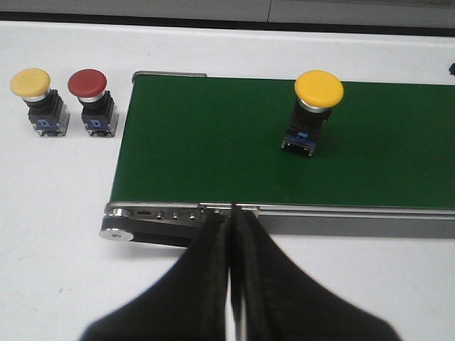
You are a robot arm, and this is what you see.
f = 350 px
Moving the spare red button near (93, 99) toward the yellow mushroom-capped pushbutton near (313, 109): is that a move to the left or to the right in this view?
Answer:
right
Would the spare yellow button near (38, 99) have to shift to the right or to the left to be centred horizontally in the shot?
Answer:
right
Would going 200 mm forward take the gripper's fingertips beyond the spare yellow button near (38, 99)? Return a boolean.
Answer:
false
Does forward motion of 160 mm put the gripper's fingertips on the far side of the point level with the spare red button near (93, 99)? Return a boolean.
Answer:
false
